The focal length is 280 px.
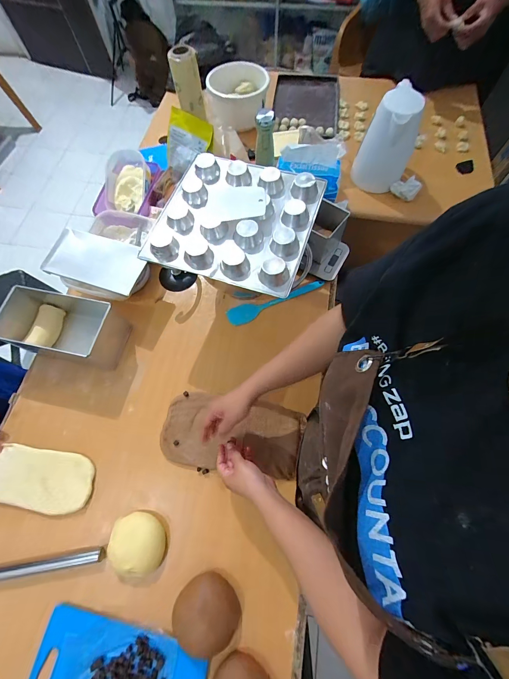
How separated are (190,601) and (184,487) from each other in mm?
180

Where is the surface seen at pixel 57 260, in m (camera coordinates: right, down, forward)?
(-0.462, -0.184, 0.650)

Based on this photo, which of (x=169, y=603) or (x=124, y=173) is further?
(x=124, y=173)

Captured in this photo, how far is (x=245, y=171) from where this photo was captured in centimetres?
58.2

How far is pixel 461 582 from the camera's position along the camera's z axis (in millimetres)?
170

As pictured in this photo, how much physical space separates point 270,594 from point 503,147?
2.151 metres

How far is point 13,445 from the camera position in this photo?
60.7 cm

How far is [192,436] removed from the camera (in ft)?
1.983

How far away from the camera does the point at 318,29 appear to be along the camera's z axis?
1.817 meters

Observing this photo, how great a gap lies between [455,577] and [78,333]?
78.3 centimetres

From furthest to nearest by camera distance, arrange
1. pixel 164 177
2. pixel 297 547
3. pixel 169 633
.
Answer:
1. pixel 164 177
2. pixel 169 633
3. pixel 297 547

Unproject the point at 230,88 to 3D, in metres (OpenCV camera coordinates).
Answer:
(-0.081, -0.855, 0.944)

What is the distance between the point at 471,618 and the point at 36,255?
204.1 centimetres

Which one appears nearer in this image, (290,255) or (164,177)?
(290,255)

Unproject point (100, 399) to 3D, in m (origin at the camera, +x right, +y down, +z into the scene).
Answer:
(-0.358, 0.140, 0.646)

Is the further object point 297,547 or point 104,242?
point 104,242

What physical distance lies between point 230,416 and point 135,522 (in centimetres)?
28.7

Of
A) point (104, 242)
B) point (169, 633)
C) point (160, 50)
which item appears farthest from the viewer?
point (160, 50)

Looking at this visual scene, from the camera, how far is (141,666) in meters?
0.460

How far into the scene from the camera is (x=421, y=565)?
0.627ft

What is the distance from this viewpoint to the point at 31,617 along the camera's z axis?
0.499m

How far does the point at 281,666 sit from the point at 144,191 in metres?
1.083

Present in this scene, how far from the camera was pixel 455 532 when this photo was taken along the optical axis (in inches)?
7.26
